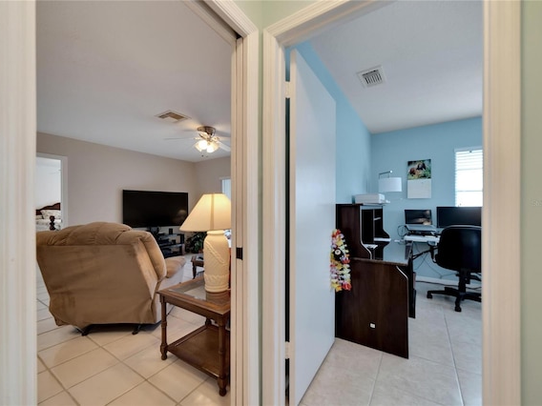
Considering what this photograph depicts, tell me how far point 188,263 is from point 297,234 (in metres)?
4.00

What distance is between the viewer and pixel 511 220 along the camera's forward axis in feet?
2.44

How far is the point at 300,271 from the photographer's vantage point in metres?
1.35

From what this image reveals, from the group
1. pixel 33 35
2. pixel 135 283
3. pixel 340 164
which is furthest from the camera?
pixel 340 164

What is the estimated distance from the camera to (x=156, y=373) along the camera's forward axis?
1.61 metres

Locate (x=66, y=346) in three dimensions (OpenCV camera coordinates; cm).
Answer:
(-174, 122, 189)

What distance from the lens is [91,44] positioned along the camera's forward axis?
1.67m

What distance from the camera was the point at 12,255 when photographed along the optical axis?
0.45 metres

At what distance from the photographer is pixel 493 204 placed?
2.53 ft

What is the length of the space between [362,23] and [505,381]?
202 cm

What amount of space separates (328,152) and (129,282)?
79.2 inches

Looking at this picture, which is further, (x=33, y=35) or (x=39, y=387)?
(x=39, y=387)

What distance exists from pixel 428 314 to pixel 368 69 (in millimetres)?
2590

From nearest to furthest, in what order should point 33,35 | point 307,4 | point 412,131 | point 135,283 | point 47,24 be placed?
1. point 33,35
2. point 307,4
3. point 47,24
4. point 135,283
5. point 412,131

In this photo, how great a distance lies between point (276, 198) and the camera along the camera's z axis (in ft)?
3.94

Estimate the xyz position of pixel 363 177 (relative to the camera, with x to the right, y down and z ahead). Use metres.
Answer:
(1.34, -0.37, 3.48)

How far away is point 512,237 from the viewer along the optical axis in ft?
2.44

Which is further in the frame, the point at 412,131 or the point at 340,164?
the point at 412,131

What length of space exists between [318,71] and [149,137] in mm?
3198

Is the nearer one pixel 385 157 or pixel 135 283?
pixel 135 283

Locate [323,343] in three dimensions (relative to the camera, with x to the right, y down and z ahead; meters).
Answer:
(0.39, 1.05, 1.76)

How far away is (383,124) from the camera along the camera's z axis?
364cm

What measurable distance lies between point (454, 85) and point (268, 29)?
7.68 feet
